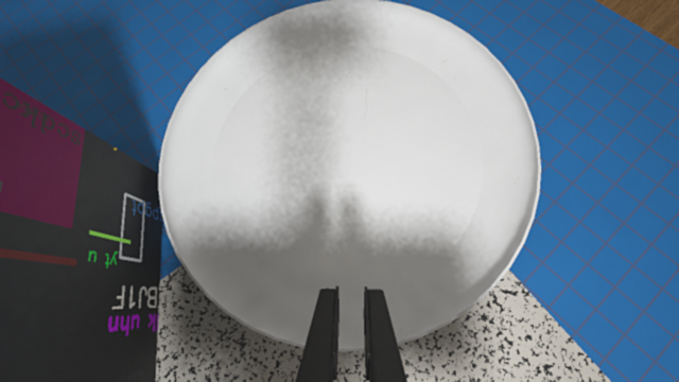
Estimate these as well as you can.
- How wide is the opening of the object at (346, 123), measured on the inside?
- ~25.5 centimeters
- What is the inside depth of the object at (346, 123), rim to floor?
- ~1.9 centimeters
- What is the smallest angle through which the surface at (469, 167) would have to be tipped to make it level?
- ~0 degrees
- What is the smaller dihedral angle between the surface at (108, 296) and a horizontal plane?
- ~90 degrees
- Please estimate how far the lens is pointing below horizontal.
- ~71 degrees
